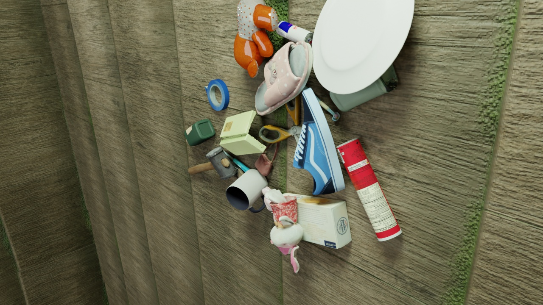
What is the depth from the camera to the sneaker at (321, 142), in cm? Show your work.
Opposite edges: (302, 90), (331, 192)
True size across the line of sight ≈ 23.4 cm
Apparent size = sqrt((331 - 302)^2 + (192 - 90)^2) = 106 px
Focal length ≈ 390 px
Distance = focal length * true size / apparent size = 390 * 23.4 / 106 = 86.1 cm
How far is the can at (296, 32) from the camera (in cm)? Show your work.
Opposite edges: (277, 26), (312, 40)
True size across the line of sight ≈ 8.3 cm
Apparent size = sqrt((312 - 277)^2 + (40 - 26)^2) = 38 px
Distance = focal length * true size / apparent size = 390 * 8.3 / 38 = 85.2 cm
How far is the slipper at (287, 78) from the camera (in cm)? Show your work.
Opposite edges: (291, 41), (268, 114)
True size across the line of sight ≈ 17.6 cm
Apparent size = sqrt((291 - 268)^2 + (114 - 41)^2) = 77 px
Distance = focal length * true size / apparent size = 390 * 17.6 / 77 = 89.1 cm
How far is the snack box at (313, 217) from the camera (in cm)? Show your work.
Opposite edges: (283, 193), (351, 240)
True size across the line of sight ≈ 20.7 cm
Apparent size = sqrt((351 - 283)^2 + (240 - 193)^2) = 83 px
Distance = focal length * true size / apparent size = 390 * 20.7 / 83 = 97.3 cm
